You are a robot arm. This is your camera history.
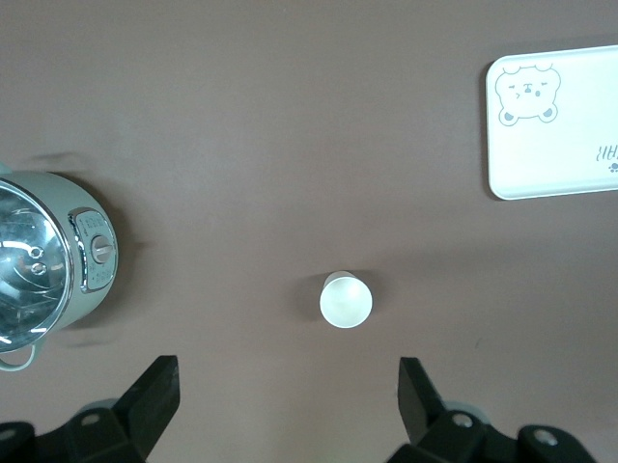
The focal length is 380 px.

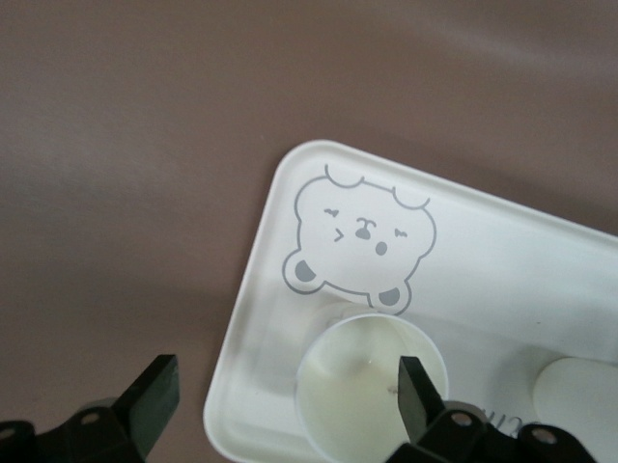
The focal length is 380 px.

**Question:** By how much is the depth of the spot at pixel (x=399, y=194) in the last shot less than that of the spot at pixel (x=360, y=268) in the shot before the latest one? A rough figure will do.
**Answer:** 365 millimetres.

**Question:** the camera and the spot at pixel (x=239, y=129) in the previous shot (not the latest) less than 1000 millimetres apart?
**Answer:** Yes.

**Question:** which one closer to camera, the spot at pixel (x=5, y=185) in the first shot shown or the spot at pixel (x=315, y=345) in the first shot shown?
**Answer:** The spot at pixel (x=5, y=185) in the first shot shown.

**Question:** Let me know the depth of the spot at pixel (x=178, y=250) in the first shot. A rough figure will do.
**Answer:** 620 millimetres.

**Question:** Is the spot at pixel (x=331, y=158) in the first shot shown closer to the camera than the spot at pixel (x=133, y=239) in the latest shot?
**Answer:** No.

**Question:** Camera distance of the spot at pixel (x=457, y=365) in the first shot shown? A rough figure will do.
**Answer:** 651 millimetres.

